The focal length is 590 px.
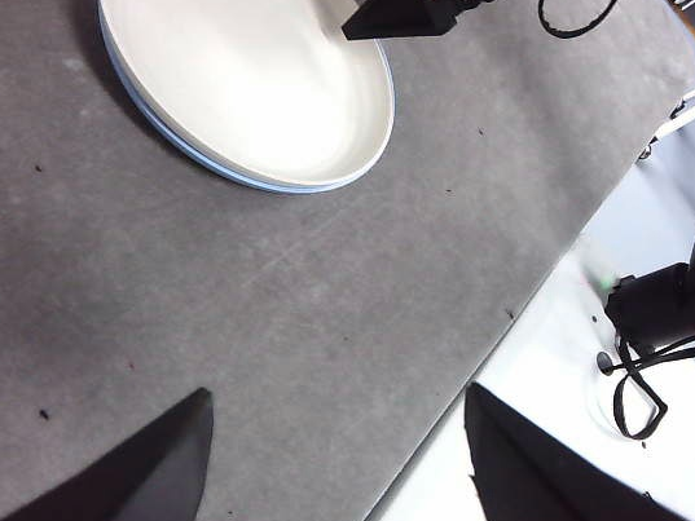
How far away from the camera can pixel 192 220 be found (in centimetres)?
33.3

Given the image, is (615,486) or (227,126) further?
(227,126)

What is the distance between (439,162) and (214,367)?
25.2cm

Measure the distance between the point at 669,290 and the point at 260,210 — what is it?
32.8cm

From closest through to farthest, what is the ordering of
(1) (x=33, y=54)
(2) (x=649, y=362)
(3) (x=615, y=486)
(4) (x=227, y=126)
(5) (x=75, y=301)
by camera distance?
(3) (x=615, y=486) < (5) (x=75, y=301) < (1) (x=33, y=54) < (4) (x=227, y=126) < (2) (x=649, y=362)

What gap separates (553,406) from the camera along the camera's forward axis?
1.450 feet

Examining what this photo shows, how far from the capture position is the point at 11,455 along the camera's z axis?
0.824ft

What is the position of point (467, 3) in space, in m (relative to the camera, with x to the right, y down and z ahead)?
(0.080, -0.172, 0.395)

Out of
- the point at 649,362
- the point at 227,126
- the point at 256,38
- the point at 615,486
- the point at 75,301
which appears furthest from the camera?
the point at 649,362

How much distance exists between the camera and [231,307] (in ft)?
1.08

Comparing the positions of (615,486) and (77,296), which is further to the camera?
(77,296)

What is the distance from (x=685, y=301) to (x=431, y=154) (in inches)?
8.71

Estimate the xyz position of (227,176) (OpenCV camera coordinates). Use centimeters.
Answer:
(-7.1, -4.9, 34.4)

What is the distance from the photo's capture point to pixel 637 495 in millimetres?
80

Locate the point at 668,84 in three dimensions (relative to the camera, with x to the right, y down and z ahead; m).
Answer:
(0.406, -0.223, 0.754)

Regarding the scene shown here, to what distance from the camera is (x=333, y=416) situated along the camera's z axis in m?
0.34

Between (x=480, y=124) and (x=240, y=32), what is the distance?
0.738 feet

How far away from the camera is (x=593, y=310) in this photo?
50.5 centimetres

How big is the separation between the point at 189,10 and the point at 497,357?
1.034 ft

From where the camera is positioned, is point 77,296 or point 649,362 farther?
point 649,362

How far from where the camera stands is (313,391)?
0.34 m

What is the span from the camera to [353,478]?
335 millimetres

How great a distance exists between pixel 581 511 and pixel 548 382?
39.5 cm
